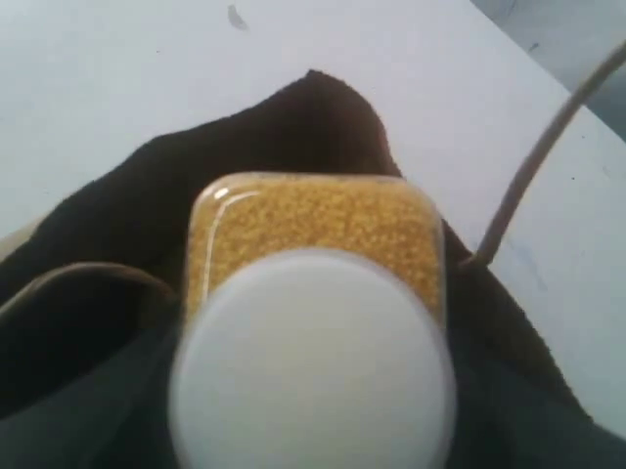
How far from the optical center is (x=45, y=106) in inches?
17.09

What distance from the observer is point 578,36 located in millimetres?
507

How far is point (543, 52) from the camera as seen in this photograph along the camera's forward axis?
1.596 ft

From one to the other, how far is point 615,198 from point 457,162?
13.9 cm

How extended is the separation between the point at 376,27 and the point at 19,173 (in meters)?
0.351

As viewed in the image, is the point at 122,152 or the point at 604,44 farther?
the point at 604,44

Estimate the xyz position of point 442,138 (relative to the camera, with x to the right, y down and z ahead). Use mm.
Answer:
(118, -68, 439)

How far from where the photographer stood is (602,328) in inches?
15.17

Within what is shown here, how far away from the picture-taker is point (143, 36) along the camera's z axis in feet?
1.516

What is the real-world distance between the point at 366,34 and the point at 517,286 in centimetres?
27.3

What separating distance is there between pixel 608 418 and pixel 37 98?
538mm

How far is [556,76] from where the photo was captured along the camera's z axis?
0.473 metres

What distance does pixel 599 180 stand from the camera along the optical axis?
43.0 centimetres

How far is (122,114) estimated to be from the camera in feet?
1.424

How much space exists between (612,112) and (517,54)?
10.9cm

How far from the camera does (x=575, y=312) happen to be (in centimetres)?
38.9

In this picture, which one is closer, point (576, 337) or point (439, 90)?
point (576, 337)

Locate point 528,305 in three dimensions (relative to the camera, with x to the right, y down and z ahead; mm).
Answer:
(174, 74, 390)

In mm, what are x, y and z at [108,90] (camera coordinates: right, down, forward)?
(-186, -112, 442)

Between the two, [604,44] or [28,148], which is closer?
[28,148]

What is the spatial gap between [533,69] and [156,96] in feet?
1.172
